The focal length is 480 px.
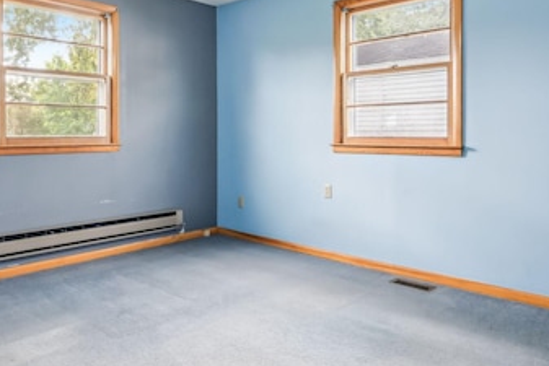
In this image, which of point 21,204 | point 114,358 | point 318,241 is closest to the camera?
point 114,358

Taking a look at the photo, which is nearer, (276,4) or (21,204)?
(21,204)

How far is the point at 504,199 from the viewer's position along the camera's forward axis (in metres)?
3.48

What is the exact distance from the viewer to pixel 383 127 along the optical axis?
414cm

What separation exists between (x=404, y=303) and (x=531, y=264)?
2.90 feet

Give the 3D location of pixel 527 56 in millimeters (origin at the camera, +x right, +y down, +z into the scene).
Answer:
(1695, -868, 3292)

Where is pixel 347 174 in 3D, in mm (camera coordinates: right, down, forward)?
(636, -88, 4328)

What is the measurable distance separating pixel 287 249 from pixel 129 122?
1.96 meters

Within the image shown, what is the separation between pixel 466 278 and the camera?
12.1ft

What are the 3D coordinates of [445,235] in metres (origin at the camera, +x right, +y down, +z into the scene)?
(1.27, 0.37, 3.78)

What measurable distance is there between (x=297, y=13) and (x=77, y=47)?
2075 millimetres

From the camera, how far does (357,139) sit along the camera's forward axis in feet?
14.0

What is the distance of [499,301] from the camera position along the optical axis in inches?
135

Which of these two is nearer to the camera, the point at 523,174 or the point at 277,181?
the point at 523,174

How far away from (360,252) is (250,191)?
1.41m

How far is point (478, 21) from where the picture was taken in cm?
348

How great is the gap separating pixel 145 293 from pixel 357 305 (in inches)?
57.2

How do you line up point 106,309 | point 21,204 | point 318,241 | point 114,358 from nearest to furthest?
point 114,358
point 106,309
point 21,204
point 318,241

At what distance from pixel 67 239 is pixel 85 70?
1.51 meters

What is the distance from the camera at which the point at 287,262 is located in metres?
4.33

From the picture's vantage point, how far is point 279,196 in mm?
4884

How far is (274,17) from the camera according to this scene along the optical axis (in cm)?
473

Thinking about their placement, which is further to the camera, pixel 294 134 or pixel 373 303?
pixel 294 134
